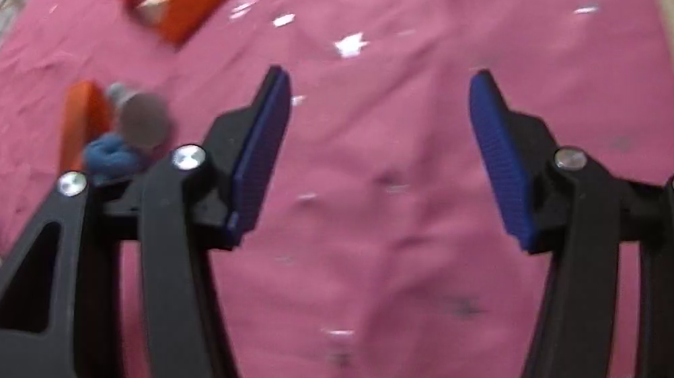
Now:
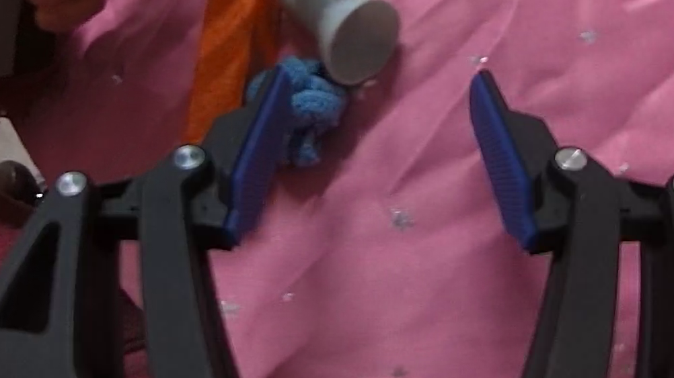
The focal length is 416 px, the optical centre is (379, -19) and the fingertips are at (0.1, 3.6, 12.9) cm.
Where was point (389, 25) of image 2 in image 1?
[158, 108]
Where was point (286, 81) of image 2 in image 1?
[90, 155]
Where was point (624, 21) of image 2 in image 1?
[326, 82]
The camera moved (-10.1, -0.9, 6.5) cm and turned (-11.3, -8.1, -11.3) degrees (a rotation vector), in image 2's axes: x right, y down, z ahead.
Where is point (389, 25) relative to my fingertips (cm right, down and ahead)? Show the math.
In image 1: (158, 108)
Lens distortion: too large to triangulate
Estimated depth ≈ 14.9 cm
Right of the camera = (x − centre x) × depth ÷ focal length = (389 − 379) × 14.9 ÷ 416 = 0.4 cm
Down from the camera = (y − centre y) × depth ÷ focal length = (25 − (-19)) × 14.9 ÷ 416 = 1.6 cm
From the fingertips = (right, down, depth) − fingertips = (0.4, 1.6, 14.9) − (0.1, 3.6, 12.9) = (0.3, -2.0, 2.0) cm
Would closing now pinch that exact spot? no
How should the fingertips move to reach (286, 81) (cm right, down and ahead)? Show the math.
In image 1: (90, 155)
Lens distortion: too large to triangulate
Estimated depth ≈ 11.2 cm
Right of the camera = (x − centre x) × depth ÷ focal length = (286 − 379) × 11.2 ÷ 416 = -2.5 cm
Down from the camera = (y − centre y) × depth ÷ focal length = (81 − (-19)) × 11.2 ÷ 416 = 2.7 cm
From the fingertips = (right, down, depth) − fingertips = (-2.5, 2.7, 11.2) − (0.1, 3.6, 12.9) = (-2.6, -0.9, -1.7) cm
Would closing now pinch that exact spot? maybe
